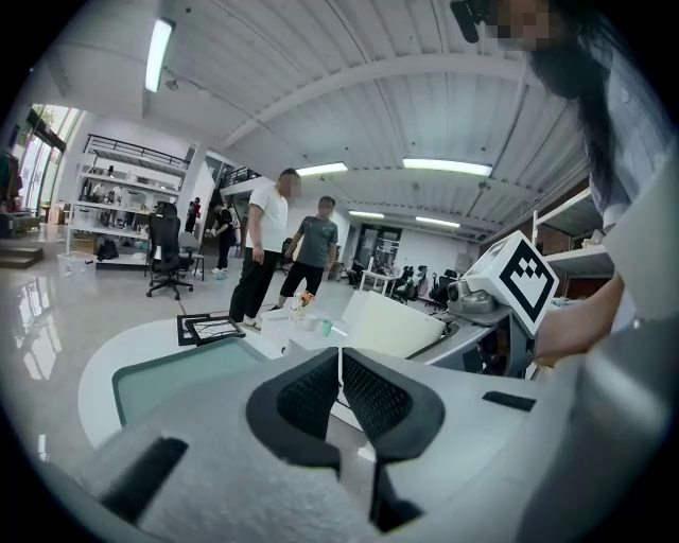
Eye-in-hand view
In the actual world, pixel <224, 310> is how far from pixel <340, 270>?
Just about 400.8 cm.
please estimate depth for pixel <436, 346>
Roughly 10.9 cm.
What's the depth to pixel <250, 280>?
Maybe 133.5 cm.
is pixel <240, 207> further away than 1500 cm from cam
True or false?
false
